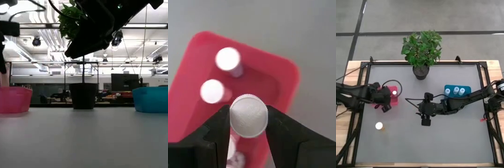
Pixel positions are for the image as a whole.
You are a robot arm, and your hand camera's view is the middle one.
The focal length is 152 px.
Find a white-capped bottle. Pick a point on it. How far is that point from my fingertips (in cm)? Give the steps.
Where the fingertips would meet: pixel (247, 111), depth ~ 11.0 cm
White-capped bottle: pixel (248, 115), depth ~ 9.1 cm
Forward = object depth - fingertip depth = 9.1 - 11.0 = -1.9 cm
Right of the fingertips ~ -0.1 cm
Down from the fingertips ~ -0.1 cm
Distance = sqrt(forward**2 + right**2 + down**2) = sqrt((-1.9)**2 + (-0.1)**2 + (-0.1)**2) = 1.9 cm
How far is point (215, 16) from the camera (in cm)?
24.1
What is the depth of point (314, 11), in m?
0.212
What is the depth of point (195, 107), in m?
0.231
